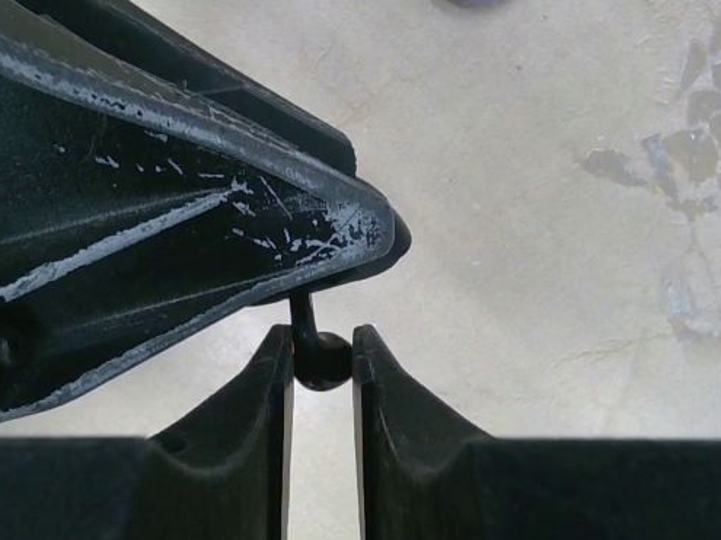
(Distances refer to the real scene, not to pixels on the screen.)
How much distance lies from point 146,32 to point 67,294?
0.162ft

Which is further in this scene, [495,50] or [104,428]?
[104,428]

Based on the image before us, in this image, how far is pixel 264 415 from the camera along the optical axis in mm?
86

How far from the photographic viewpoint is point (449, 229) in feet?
0.899

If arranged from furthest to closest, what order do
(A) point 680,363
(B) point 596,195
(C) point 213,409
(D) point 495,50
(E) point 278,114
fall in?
1. (A) point 680,363
2. (B) point 596,195
3. (D) point 495,50
4. (E) point 278,114
5. (C) point 213,409

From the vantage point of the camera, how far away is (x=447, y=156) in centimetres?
26.5

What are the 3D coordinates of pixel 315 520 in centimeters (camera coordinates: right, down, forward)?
(-2.5, 13.8, 31.1)

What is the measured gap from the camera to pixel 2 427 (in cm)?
28.5

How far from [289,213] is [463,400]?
0.727 feet

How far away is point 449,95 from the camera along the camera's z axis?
0.258 meters

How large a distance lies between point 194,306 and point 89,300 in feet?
0.060

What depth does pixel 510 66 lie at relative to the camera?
257 millimetres

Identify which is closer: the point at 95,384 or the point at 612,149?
the point at 95,384

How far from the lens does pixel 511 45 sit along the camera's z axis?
254 mm

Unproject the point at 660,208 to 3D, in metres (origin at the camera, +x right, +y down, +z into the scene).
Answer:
(0.143, -0.029, 0.280)

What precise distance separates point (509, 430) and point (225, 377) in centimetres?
15.1

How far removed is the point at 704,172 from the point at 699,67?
0.048 metres

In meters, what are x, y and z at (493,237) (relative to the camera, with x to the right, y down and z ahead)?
(0.063, -0.015, 0.277)

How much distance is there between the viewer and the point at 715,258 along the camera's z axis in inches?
11.38

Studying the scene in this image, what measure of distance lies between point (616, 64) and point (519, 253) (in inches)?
3.71

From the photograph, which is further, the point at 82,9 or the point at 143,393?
the point at 143,393

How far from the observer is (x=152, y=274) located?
3.95 inches

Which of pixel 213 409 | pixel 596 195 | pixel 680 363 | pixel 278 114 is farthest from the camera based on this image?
pixel 680 363
